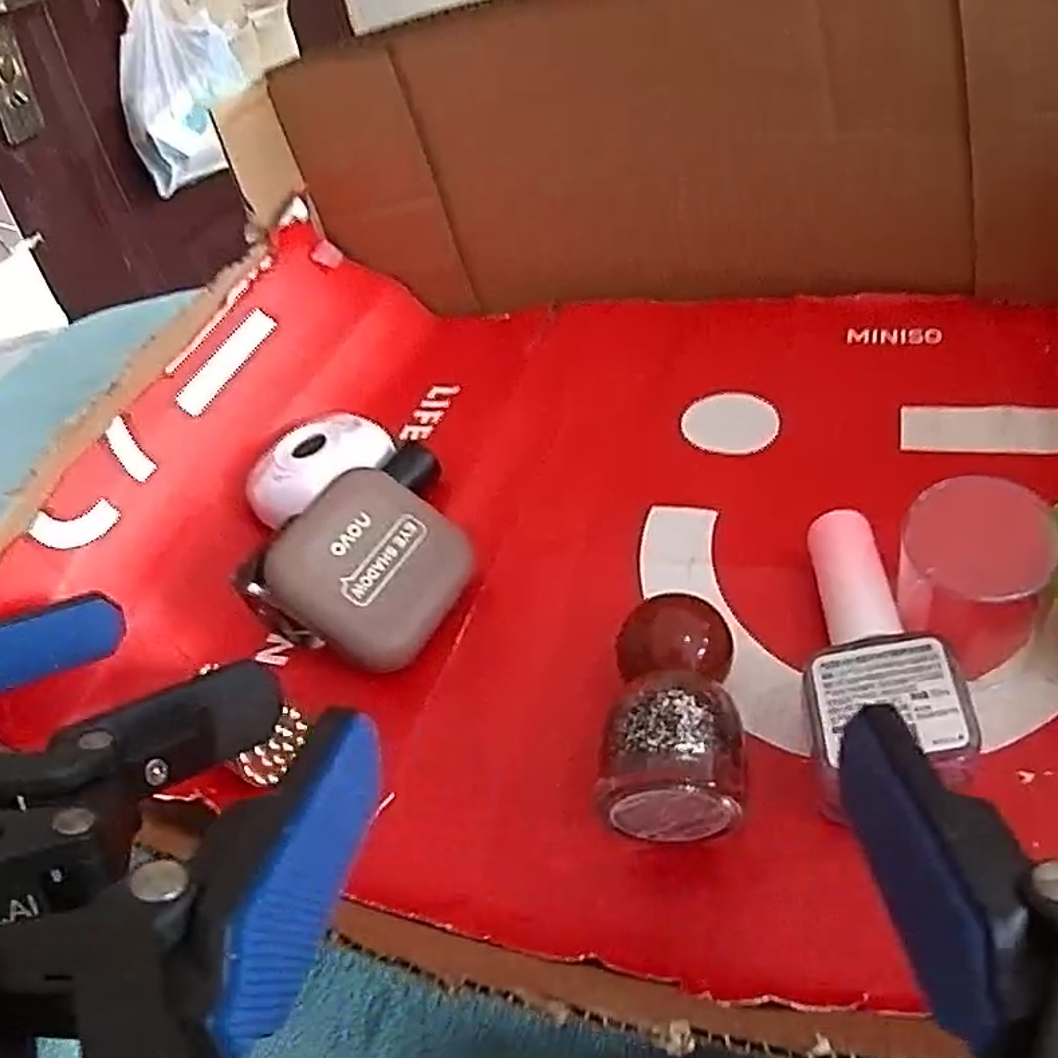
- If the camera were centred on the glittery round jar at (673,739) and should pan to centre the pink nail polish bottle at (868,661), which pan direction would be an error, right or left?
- Left.
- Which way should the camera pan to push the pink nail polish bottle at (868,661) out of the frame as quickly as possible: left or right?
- Left.
